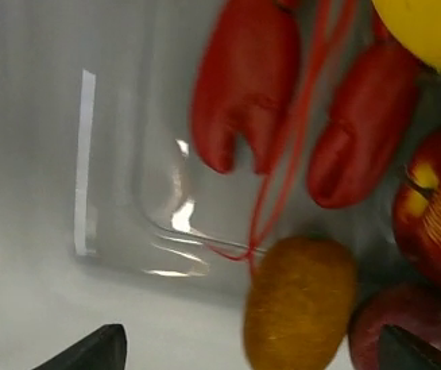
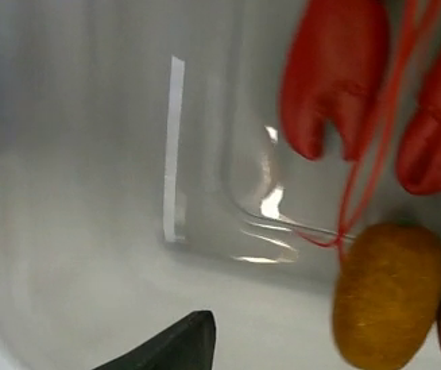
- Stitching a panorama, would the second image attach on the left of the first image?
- Yes
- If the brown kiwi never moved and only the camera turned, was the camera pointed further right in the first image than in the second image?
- Yes
